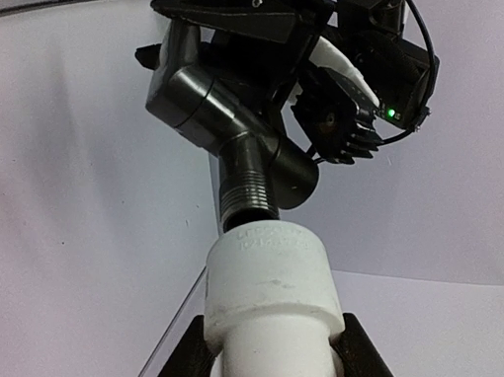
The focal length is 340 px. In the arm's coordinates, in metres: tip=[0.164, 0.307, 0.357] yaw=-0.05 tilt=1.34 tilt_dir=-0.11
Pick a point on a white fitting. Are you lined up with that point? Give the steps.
White fitting: pixel (275, 319)
Where the gripper would land if lowered straight down: left of the image
Offset right in the image ≈ -0.012 m (as if seen from straight overhead; perspective puts the point's pixel right of the landing spot)
Offset up in the image ≈ 0.022 m
Image right, in the arm's axes = (cos(yaw), sin(yaw)) = (cos(-0.05), sin(-0.05)) = (0.999, -0.050)
Image up, in the arm's axes = (-sin(yaw), cos(yaw)) = (0.050, 0.999)
Move = offset right × image right + offset up × image up = -0.012 × (0.999, -0.050) + 0.022 × (0.050, 0.999) = (-0.011, 0.023) m
New position = tip + move = (0.164, 0.307) + (-0.011, 0.023) = (0.153, 0.330) m
Distance to move = √((-0.011)² + 0.023²) = 0.025 m
Lined up (within 0.02 m)? 0.025 ≥ 0.02, so no
